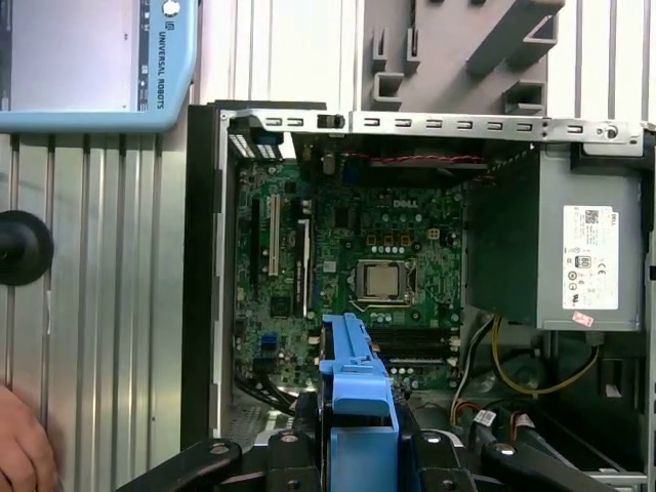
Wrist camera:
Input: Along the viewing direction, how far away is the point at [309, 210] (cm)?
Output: 37.8
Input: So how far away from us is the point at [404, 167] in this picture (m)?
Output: 0.307
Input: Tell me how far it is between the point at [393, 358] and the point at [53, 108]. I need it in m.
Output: 0.444
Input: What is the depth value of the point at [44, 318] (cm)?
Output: 45.3
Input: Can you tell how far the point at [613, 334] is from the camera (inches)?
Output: 13.4
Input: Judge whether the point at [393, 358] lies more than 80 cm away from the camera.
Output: no
